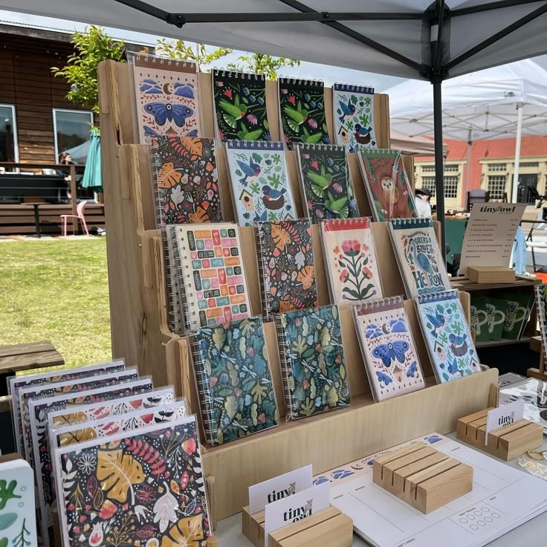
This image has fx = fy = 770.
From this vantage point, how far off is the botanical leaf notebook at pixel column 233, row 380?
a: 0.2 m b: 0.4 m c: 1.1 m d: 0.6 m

c

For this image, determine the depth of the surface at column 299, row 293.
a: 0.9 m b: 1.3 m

b

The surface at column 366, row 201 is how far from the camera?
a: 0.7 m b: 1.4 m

b

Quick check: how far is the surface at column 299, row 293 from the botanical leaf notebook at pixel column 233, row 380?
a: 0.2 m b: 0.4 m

a

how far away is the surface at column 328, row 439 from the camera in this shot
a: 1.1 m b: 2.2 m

a

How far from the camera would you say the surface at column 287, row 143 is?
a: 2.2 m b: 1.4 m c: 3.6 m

b

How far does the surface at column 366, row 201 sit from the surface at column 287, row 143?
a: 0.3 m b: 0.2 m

b

